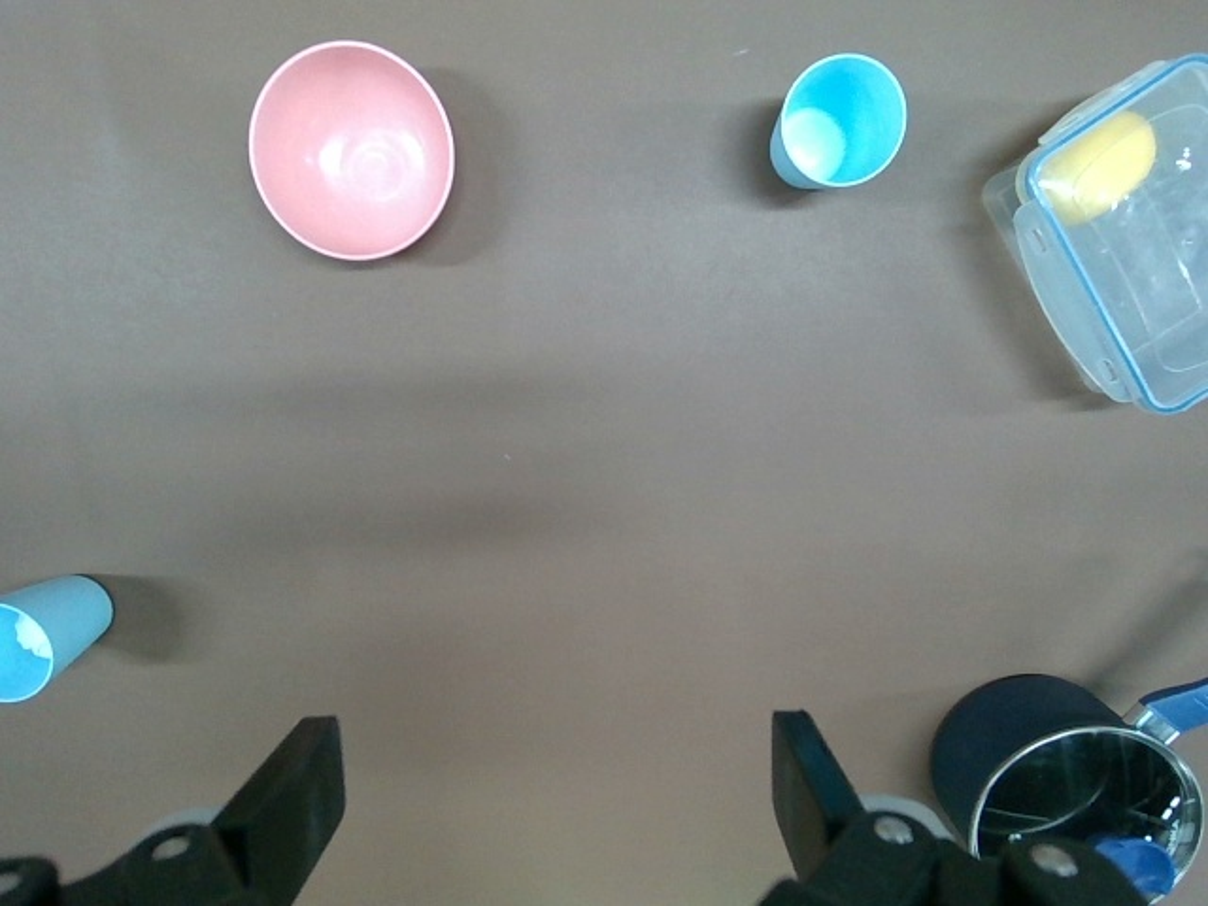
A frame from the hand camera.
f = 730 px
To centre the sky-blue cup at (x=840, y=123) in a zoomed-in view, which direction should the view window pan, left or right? right
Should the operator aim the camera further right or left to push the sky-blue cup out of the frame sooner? left
